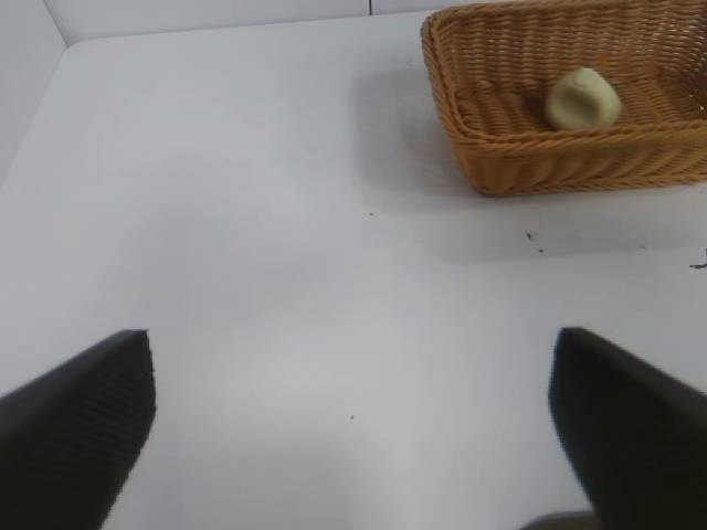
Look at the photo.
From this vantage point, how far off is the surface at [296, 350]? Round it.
37 centimetres.

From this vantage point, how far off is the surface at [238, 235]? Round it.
43 centimetres.

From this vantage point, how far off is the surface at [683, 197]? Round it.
44 centimetres.

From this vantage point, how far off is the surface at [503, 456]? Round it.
33 centimetres.

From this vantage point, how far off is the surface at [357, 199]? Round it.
45 centimetres.

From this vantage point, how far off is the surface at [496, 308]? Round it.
38 centimetres.

